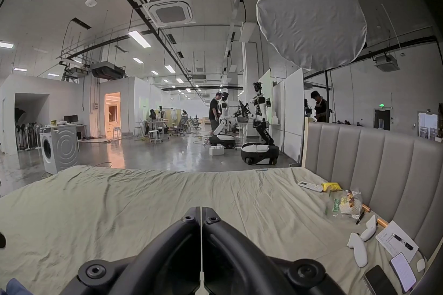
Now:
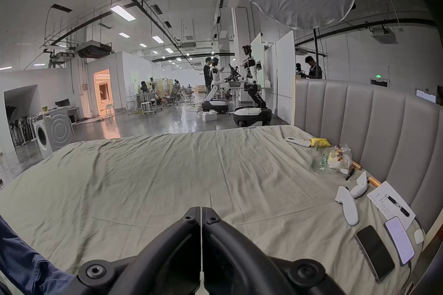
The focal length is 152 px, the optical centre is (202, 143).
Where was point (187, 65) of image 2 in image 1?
[195, 96]
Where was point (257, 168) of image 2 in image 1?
[274, 217]
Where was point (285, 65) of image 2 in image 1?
[294, 102]
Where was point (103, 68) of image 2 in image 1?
[114, 90]
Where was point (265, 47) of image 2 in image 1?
[274, 83]
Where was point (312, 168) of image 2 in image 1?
[325, 215]
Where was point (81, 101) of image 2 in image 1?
[90, 120]
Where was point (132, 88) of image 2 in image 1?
[141, 114]
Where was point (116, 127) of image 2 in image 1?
[121, 151]
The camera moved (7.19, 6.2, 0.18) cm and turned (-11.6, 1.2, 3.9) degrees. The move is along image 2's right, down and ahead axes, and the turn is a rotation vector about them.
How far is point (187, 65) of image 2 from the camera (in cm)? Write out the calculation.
In image 1: (195, 96)
Lens distortion: too large to triangulate
Depth ≈ 653.6 cm
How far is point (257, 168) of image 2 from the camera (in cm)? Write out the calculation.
In image 1: (274, 217)
Lens distortion: too large to triangulate
Depth ≈ 54.2 cm
